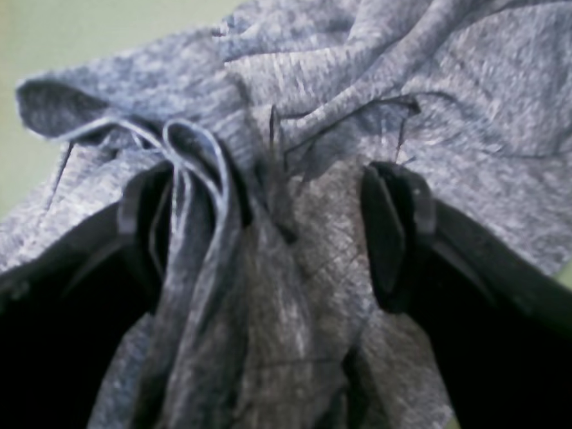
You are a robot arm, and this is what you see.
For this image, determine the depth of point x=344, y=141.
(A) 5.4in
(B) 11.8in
(A)
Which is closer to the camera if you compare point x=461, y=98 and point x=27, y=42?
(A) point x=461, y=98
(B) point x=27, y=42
(A)
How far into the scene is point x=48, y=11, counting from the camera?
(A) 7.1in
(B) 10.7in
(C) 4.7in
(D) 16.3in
(A)
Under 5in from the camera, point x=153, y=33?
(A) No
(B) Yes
(A)
